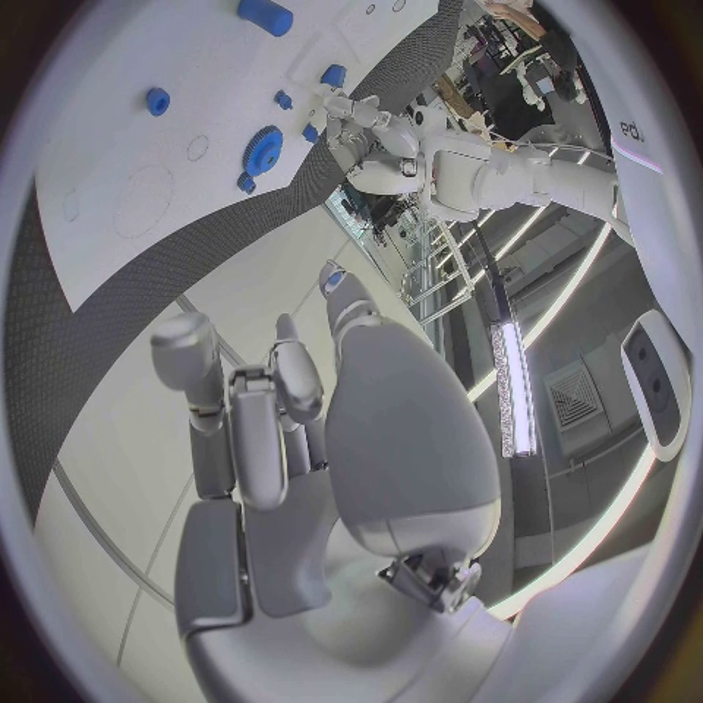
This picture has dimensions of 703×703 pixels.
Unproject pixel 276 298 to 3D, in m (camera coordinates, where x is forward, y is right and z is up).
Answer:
(1.216, -0.449, 0.278)

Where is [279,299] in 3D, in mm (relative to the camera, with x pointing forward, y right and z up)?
(1233, -434, 273)

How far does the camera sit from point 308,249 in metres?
1.30

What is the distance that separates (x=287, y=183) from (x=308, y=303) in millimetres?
1059

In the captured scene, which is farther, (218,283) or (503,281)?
(218,283)

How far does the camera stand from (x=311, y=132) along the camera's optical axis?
0.24 m

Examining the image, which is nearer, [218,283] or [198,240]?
[198,240]

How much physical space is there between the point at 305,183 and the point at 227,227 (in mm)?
251

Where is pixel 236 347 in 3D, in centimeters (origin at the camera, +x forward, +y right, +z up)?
(107.2, -64.7, 1.9)

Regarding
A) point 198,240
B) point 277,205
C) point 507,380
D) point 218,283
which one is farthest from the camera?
point 218,283

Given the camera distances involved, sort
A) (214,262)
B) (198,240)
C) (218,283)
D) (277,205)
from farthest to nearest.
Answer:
(218,283) > (277,205) > (214,262) > (198,240)

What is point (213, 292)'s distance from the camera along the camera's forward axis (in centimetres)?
90.9

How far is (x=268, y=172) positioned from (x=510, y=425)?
81.2 cm

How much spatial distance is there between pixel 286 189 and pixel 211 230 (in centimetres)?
20.3

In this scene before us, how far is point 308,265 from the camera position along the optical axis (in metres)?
1.33

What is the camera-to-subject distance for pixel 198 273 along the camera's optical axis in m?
0.30

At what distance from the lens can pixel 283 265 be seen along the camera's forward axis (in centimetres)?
120.2

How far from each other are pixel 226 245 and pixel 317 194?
390 millimetres

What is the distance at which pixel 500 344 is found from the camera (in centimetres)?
57.6

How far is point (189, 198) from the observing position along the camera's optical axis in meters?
0.16

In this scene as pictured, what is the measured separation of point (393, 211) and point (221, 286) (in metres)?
1.95

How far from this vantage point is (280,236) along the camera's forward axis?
1.13 meters

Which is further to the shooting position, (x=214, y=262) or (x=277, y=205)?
(x=277, y=205)
